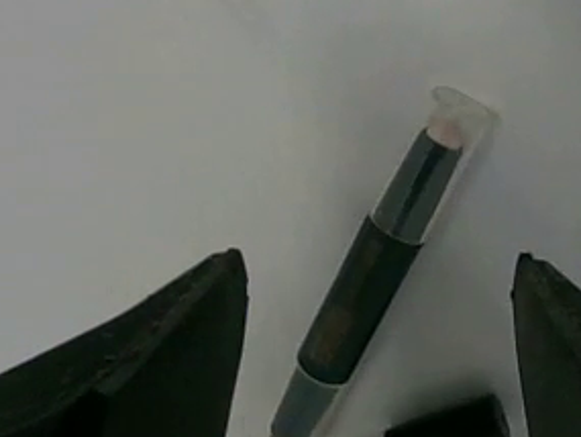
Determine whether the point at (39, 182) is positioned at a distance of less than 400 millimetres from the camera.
Yes.
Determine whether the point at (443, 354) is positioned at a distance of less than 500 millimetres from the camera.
Yes.
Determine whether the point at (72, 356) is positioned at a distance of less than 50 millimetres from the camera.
No.
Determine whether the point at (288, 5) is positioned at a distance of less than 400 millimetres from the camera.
Yes.
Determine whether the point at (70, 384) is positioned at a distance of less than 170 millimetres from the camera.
Yes.
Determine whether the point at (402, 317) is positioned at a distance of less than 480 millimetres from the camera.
Yes.
